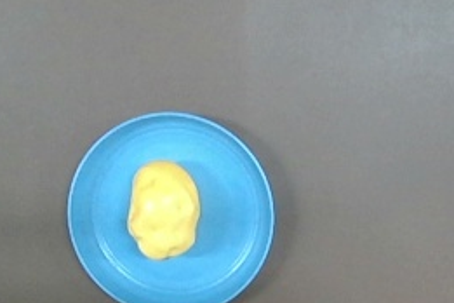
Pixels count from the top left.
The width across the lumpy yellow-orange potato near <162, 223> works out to 6 cm.
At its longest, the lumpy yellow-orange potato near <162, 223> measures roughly 9 cm.
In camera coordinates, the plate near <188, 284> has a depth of 67 cm.
